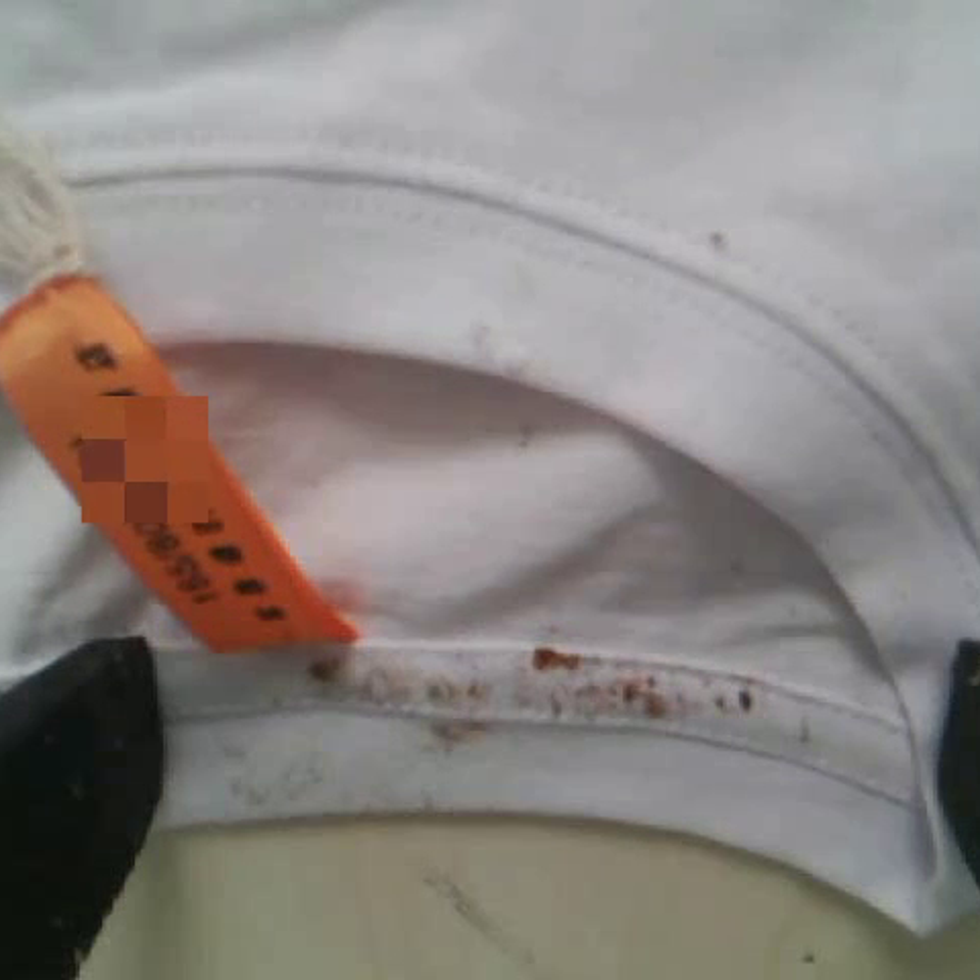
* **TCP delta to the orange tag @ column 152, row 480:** left by 4.2 cm; up by 3.2 cm; back by 0.6 cm
